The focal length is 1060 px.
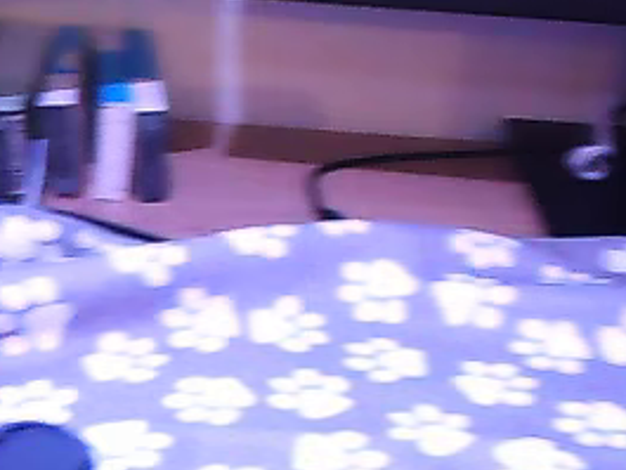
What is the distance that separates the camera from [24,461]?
0.951ft

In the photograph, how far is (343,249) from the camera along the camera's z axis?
0.472 metres

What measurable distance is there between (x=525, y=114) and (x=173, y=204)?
0.830ft

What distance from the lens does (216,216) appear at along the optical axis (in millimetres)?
548

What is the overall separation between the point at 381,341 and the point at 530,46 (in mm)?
295

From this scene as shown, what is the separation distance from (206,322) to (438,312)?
0.330 ft

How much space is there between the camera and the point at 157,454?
14.26 inches

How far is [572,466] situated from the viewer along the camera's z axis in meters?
0.382

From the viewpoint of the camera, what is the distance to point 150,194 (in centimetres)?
55.6

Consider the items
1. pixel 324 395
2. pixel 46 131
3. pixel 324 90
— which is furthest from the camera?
pixel 324 90

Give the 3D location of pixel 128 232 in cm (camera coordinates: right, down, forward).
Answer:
(-8.8, -0.1, 50.3)

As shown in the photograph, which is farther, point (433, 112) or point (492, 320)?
point (433, 112)

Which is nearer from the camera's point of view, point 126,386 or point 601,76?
point 126,386

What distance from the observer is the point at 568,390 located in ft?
1.403

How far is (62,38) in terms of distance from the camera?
2.036 ft

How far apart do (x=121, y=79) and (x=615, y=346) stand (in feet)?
0.938

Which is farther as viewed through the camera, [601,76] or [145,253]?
[601,76]

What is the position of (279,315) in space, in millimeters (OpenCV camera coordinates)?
(-14, 34, 452)

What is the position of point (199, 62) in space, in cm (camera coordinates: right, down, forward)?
(-7.0, -10.6, 66.3)

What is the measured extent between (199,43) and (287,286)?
250 millimetres

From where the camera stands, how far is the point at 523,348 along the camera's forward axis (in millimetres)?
450

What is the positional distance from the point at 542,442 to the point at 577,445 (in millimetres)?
14

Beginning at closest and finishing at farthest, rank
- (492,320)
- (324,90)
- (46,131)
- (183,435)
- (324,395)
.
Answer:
(183,435) → (324,395) → (492,320) → (46,131) → (324,90)
